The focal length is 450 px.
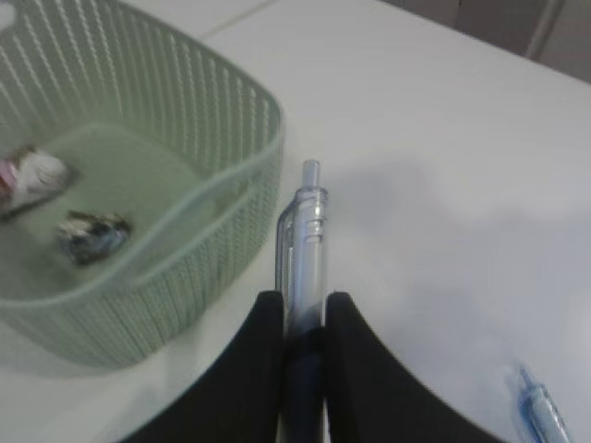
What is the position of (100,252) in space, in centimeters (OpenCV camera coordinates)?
(-11.2, 2.7, 26.2)

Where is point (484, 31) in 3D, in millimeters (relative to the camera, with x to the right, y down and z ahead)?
(549, -510, 1339)

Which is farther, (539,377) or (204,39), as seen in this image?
(204,39)

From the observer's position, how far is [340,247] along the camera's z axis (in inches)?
10.89

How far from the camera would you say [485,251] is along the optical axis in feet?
0.910

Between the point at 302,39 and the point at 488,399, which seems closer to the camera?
the point at 488,399

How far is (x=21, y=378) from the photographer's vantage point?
22.4 centimetres

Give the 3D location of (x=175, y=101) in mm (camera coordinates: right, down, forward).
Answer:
(-78, -68, 295)

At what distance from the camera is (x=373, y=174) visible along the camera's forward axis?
317mm

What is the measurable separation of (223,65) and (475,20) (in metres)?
1.359

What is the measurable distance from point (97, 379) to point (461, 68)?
0.364 m

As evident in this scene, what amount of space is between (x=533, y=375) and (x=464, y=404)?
0.041 m

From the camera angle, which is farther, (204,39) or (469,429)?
(204,39)

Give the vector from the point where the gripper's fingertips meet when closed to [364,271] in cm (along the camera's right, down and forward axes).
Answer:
(3.8, 0.7, 14.6)

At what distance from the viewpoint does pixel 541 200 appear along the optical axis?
30.5 cm

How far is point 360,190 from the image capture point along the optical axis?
1.007 feet

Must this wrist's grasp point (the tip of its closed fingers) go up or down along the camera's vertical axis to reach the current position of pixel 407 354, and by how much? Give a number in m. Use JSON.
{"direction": "down", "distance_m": 0.045}

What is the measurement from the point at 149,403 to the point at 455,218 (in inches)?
8.16

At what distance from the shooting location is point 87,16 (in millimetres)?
295

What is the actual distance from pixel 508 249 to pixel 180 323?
19.6 cm

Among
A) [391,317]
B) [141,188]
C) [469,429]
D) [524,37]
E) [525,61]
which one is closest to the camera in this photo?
[469,429]

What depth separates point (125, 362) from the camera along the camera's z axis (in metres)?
0.217

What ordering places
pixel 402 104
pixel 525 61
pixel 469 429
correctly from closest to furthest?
pixel 469 429, pixel 402 104, pixel 525 61

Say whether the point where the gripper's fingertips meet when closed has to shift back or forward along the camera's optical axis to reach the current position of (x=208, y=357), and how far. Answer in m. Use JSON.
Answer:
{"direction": "forward", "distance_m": 0.112}

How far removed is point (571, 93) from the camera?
1.253ft

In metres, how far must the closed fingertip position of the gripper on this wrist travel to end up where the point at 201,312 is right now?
0.130

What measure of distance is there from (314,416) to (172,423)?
0.039 metres
